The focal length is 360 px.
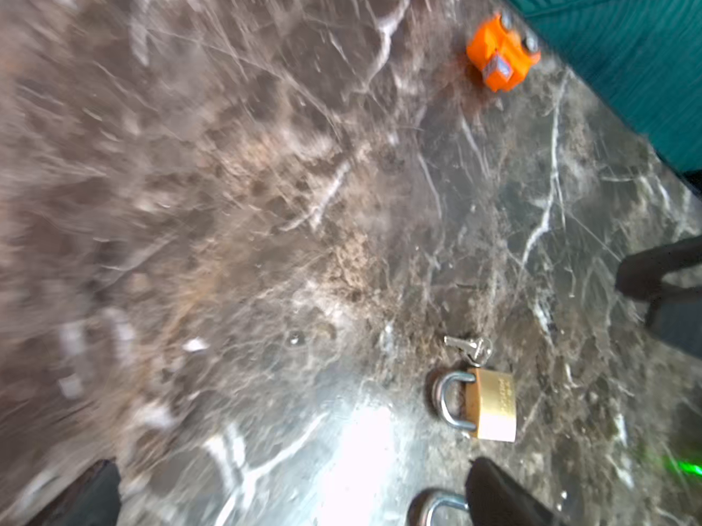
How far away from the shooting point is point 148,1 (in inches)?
7.20

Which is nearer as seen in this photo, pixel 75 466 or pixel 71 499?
pixel 71 499

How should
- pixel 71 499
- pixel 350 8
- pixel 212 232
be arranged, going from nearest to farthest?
pixel 71 499 → pixel 212 232 → pixel 350 8

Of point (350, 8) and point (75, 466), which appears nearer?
point (75, 466)

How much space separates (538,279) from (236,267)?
0.209 m

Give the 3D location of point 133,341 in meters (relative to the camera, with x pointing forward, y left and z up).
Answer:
(0.143, 0.095, -0.032)

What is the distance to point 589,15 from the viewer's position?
406 millimetres

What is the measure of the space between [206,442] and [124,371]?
46 millimetres

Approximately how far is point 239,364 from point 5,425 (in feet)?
0.300

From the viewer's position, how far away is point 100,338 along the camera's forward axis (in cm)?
13.7

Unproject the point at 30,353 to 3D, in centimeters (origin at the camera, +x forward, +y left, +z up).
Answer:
(12.4, 12.7, -3.4)

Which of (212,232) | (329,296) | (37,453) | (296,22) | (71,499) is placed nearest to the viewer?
(71,499)

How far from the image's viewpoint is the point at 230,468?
0.495ft

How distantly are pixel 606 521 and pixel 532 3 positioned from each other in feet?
1.401

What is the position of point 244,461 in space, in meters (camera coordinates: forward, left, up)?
(0.154, 0.048, -0.083)

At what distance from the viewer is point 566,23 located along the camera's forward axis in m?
0.414

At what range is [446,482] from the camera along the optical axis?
20.2 cm

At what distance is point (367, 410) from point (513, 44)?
252 mm

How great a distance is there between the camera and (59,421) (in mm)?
124

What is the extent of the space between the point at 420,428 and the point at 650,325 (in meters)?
0.106

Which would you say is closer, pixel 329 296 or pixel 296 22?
pixel 329 296

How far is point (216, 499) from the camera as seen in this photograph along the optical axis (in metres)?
0.145

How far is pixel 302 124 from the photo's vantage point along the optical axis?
212 mm
